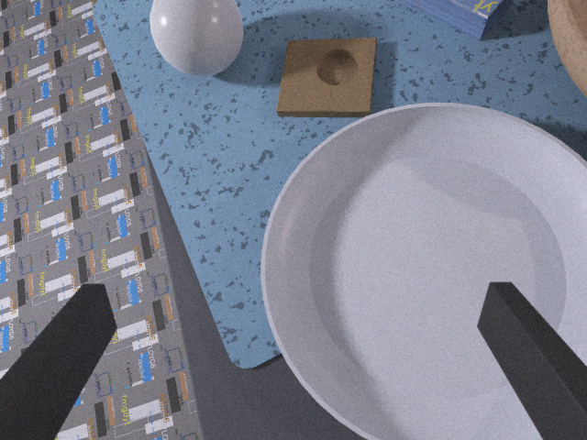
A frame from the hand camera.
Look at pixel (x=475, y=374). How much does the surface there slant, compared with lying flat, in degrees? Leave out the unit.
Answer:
0
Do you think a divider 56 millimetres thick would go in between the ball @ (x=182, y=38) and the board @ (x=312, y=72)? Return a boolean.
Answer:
False
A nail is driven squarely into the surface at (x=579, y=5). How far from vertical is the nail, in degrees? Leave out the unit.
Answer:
28
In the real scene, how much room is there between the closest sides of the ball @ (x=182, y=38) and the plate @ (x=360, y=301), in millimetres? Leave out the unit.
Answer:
100
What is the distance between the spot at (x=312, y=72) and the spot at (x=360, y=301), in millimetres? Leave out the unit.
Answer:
168
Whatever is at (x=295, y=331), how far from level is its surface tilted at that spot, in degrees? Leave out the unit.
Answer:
36
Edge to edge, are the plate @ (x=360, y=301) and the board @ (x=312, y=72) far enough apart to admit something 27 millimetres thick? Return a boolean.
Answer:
False
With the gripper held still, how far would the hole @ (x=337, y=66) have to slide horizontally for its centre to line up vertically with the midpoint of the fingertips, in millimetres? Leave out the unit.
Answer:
182
